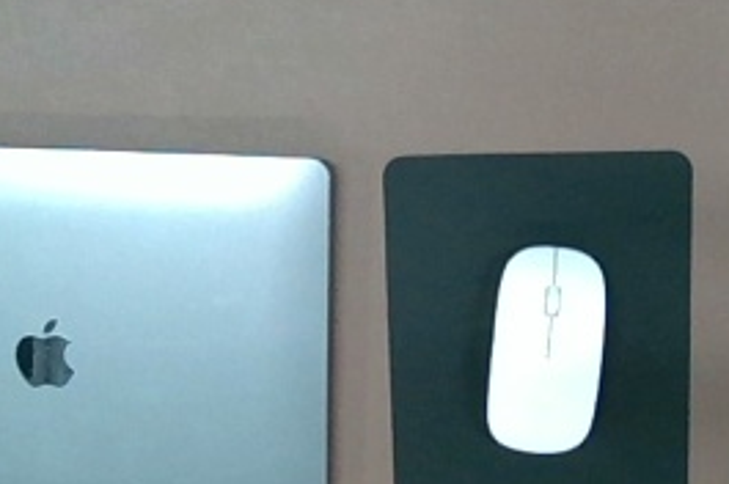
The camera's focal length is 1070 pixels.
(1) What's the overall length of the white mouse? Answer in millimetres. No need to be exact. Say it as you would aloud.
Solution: one hundred twelve millimetres
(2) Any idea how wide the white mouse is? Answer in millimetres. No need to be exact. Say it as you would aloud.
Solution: fifty-six millimetres
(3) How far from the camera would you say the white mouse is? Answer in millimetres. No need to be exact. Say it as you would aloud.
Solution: five hundred fifty-eight millimetres
